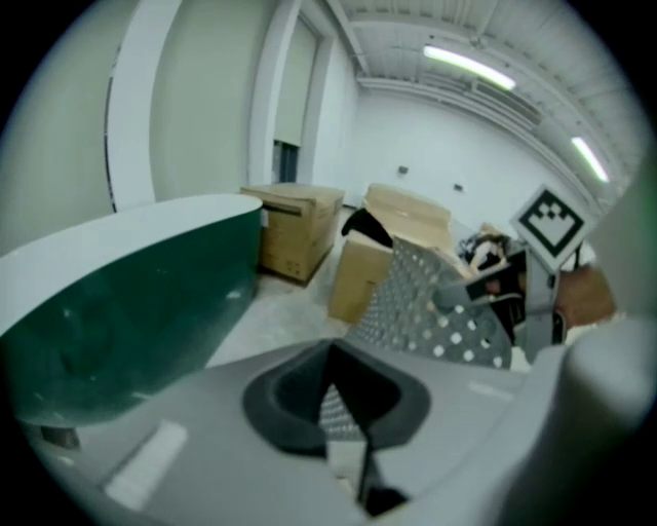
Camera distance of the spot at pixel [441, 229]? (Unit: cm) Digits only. 76.1
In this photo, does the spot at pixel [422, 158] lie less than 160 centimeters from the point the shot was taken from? No.
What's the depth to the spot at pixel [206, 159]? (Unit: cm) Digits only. 75.7
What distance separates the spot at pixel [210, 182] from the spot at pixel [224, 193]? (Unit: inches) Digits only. 5.8
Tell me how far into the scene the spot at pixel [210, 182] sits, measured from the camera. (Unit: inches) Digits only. 33.8
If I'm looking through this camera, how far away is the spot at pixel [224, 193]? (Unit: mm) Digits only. 998
